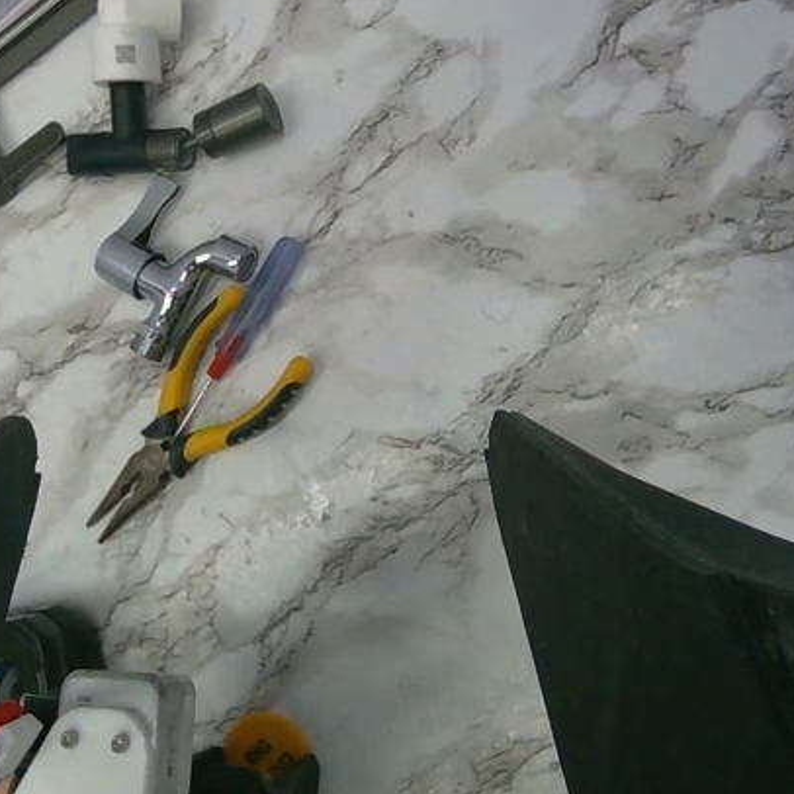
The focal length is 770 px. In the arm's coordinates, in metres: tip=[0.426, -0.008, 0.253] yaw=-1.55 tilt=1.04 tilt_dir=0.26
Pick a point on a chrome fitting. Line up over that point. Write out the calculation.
Chrome fitting: pixel (163, 270)
Where the gripper would land: (472, 424)
Offset right in the picture ≈ -0.155 m
Offset up in the picture ≈ 0.085 m
Picture right, in the arm's axes = (cos(yaw), sin(yaw)) = (cos(-1.55), sin(-1.55)) = (0.021, -1.000)
Picture up, in the arm's axes = (-sin(yaw), cos(yaw)) = (1.000, 0.021)
Move = offset right * picture right + offset up * picture up = -0.155 * (0.021, -1.000) + 0.085 * (1.000, 0.021) = (0.082, 0.157) m
New position = tip + move = (0.426, -0.008) + (0.082, 0.157) = (0.508, 0.149) m
Distance to move = sqrt(0.082^2 + 0.157^2) = 0.177 m
Lined up before the move (within 0.02 m)? 0.177 >= 0.02, so no
